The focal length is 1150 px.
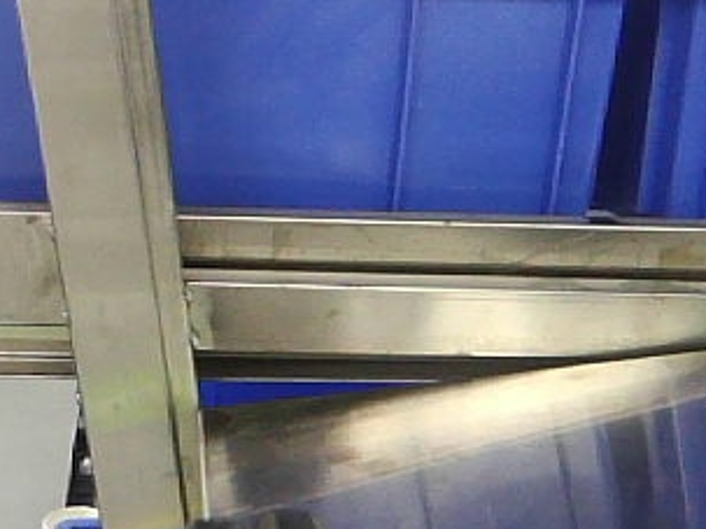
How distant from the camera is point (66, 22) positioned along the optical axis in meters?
0.58

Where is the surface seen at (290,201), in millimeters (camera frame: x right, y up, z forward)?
(-38, 39, 708)

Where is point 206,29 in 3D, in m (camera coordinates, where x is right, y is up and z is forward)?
(-0.085, 0.136, 0.667)

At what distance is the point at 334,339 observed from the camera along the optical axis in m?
0.65

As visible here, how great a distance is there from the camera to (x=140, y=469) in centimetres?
64.1

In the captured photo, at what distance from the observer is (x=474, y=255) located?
680 mm

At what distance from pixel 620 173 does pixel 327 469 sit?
14.91 inches

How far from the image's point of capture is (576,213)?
0.74m

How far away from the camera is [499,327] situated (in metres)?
0.67

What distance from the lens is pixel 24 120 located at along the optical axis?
679 millimetres

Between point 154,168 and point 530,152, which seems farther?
point 530,152

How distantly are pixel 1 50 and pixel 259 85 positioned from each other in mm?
152

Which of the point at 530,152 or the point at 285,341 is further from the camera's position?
the point at 530,152

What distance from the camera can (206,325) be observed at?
635 millimetres

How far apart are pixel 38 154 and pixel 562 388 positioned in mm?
334

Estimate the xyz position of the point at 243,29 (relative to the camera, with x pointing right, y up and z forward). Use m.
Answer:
(-0.064, 0.137, 0.671)

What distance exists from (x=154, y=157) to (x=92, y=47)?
0.07 meters

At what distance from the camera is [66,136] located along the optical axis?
1.960 feet

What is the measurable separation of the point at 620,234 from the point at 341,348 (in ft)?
0.58

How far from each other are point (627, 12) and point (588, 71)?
0.10 metres

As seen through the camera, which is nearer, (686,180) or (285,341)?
(285,341)
